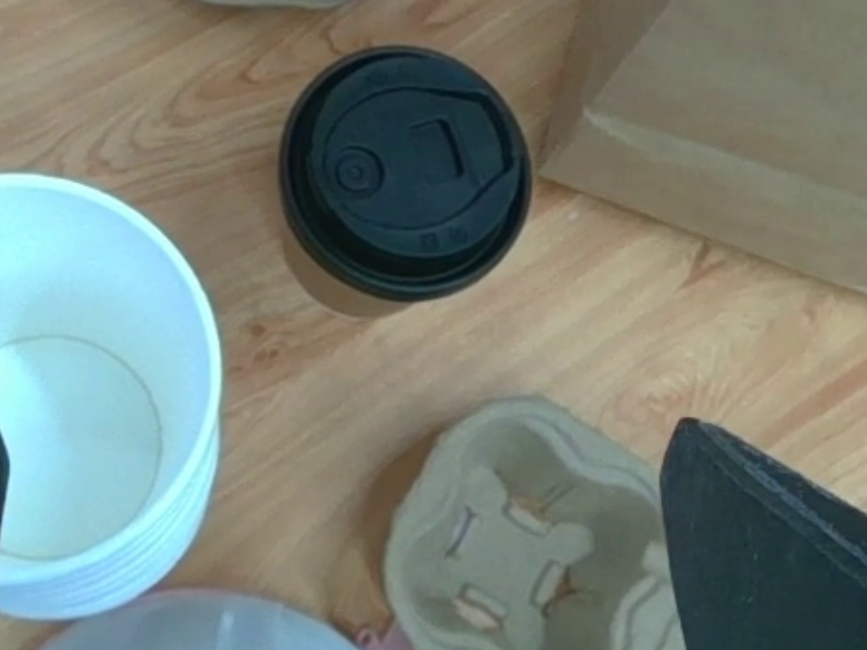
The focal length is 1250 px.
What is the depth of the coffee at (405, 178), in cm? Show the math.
Real size ≈ 8.8 cm
Edges: (405, 47), (405, 304)
Apparent size = 304 - 47 = 257 px
Depth = focal length × real size / apparent size = 1250 × 8.8 / 257 = 42.8 cm
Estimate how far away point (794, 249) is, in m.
0.51
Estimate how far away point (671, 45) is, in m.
0.40
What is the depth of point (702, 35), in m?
0.38
